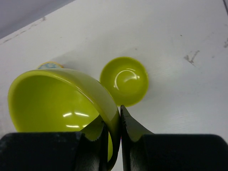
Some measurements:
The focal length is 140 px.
Input: between the glossy lime-green bowl seen at (x=53, y=96) and the surface at (x=94, y=30) which is further from camera
A) the surface at (x=94, y=30)
B) the glossy lime-green bowl seen at (x=53, y=96)
Output: A
Input: how far between the glossy lime-green bowl seen at (x=53, y=96) and the surface at (x=36, y=35)
A) 71 cm
B) 269 cm
C) 138 cm
D) 36 cm
Output: D
Input: Along the viewing direction, how far away is the surface at (x=137, y=59)?
A) 35 cm
B) 16 cm
C) 76 cm
D) 165 cm
Output: A
Input: Could you estimate how far the surface at (x=107, y=62) is from the camera?
A) 38 cm
B) 234 cm
C) 69 cm
D) 127 cm
Output: A
Input: Measure the surface at (x=72, y=98) to the surface at (x=47, y=115), straight line.
A) 2 cm
B) 3 cm
Output: B
